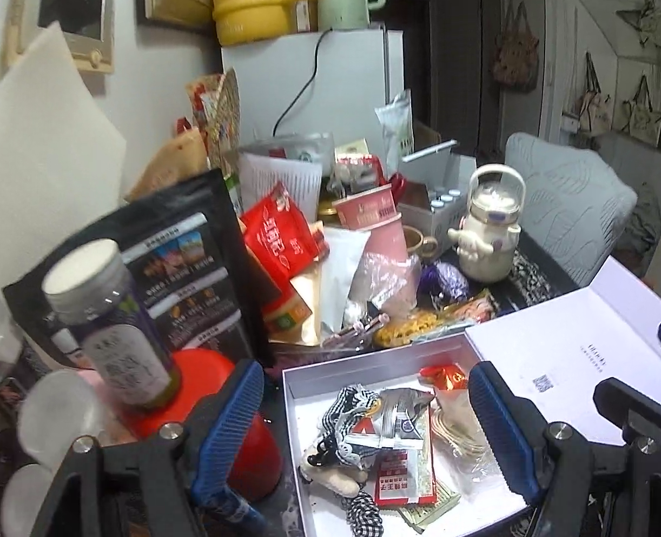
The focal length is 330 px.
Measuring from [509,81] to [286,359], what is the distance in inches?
88.53

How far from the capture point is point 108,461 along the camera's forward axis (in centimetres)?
6.5

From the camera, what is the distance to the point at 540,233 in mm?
654

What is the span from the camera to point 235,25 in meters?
0.681

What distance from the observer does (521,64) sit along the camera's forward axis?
5.118 ft

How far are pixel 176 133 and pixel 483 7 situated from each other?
2981mm

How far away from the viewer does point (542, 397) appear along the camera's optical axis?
10.61 inches

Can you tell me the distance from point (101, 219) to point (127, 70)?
0.415 metres

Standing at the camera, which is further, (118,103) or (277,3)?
(277,3)

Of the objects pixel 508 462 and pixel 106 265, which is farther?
pixel 106 265

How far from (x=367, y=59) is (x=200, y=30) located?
488 mm

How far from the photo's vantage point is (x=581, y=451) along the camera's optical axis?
55mm

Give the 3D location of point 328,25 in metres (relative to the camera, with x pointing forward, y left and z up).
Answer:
(0.749, 0.023, 0.678)

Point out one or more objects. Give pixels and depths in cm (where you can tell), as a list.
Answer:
- red wrapper (445, 377): 34.8 cm
- white fridge (343, 87): 83.3 cm
- white open box (297, 447)

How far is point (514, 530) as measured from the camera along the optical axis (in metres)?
0.210

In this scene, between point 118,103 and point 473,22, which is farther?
point 473,22

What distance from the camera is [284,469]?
12.23 inches

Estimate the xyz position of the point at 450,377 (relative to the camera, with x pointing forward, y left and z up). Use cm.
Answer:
(34.2, -13.4, -12.3)
